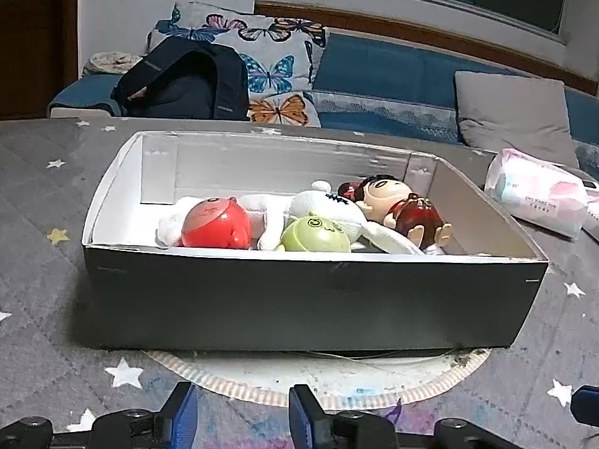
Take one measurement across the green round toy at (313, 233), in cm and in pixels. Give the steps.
Actual span: about 4.1 cm
Edge pixels: (282, 233), (346, 233)
Span in pixels = 346 - 282 = 64 px
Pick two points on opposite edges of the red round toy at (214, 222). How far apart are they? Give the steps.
Actual span: about 4.4 cm
Edge pixels: (184, 221), (250, 224)
Span in pixels = sqrt((250 - 184)^2 + (224 - 221)^2) = 66 px
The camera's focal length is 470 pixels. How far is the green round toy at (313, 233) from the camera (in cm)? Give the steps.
Distance = focal length * actual span / span in pixels = 470 * 4.1 / 64 = 30.1 cm
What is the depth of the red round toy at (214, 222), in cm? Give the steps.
Distance = focal length * actual span / span in pixels = 470 * 4.4 / 66 = 31.3 cm
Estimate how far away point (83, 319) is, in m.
0.284
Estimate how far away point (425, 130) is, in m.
1.848
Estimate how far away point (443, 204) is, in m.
0.391
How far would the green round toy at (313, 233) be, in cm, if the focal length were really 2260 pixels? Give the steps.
Distance = focal length * actual span / span in pixels = 2260 * 4.1 / 64 = 144.8 cm
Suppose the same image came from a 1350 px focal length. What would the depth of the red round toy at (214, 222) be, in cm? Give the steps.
Distance = focal length * actual span / span in pixels = 1350 * 4.4 / 66 = 90.0 cm
